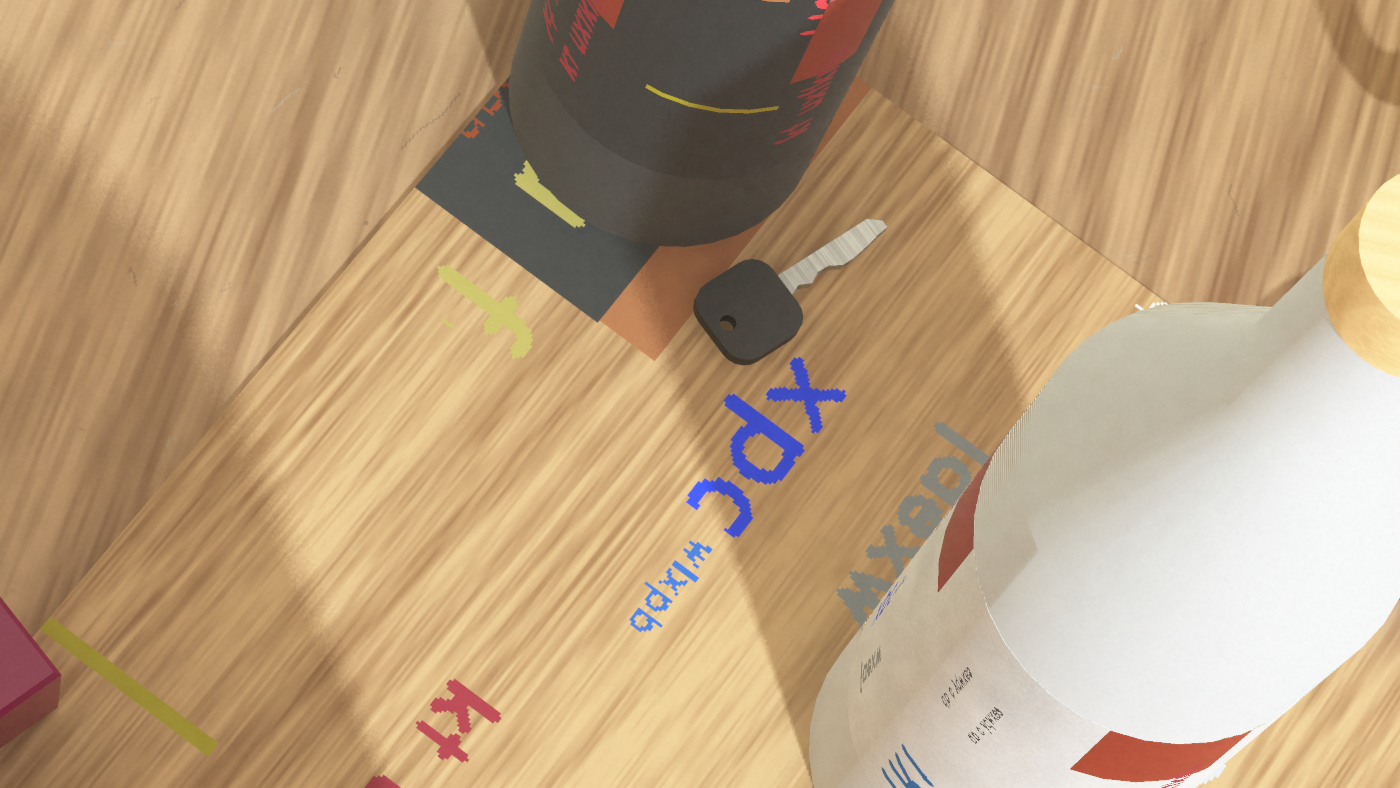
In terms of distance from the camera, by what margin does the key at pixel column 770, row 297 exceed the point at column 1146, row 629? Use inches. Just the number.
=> 8.6
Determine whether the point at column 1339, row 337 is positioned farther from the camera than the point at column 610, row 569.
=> no
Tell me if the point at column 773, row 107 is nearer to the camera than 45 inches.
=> yes
